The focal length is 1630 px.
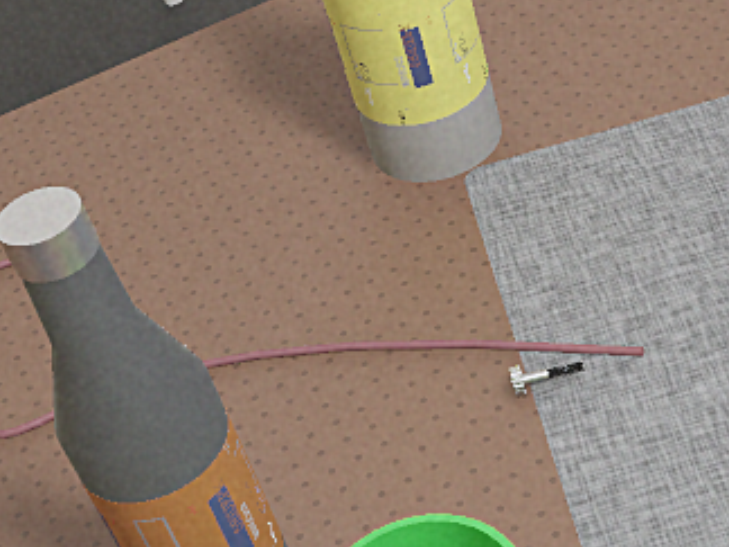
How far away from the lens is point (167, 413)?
1.974ft

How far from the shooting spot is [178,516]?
62.5 cm

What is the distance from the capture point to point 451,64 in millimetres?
861

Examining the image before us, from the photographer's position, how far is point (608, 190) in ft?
2.825

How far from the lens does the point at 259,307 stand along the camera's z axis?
2.828 feet
